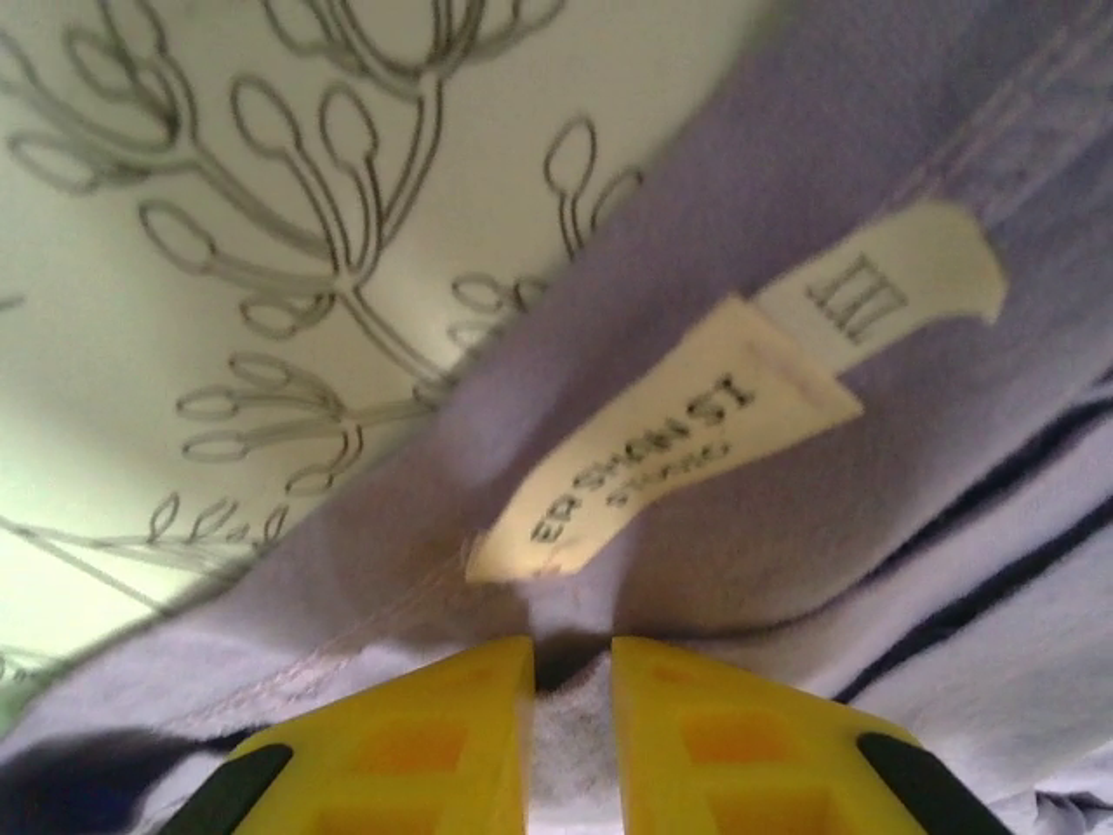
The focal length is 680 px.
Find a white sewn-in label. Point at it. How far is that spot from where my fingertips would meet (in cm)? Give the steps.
Where the fingertips would meet: pixel (575, 666), depth ≈ 9.4 cm
White sewn-in label: pixel (670, 453), depth ≈ 6.8 cm
Forward = object depth - fingertip depth = 6.8 - 9.4 = -2.6 cm
Right of the fingertips ≈ 0.9 cm
Down from the fingertips ≈ -3.1 cm
Total distance = sqrt(forward^2 + right^2 + down^2) = sqrt((-2.6)^2 + 0.9^2 + (-3.1)^2) = 4.1 cm
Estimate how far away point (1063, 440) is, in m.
0.075
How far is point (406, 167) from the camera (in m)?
0.048
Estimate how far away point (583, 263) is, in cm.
5.5
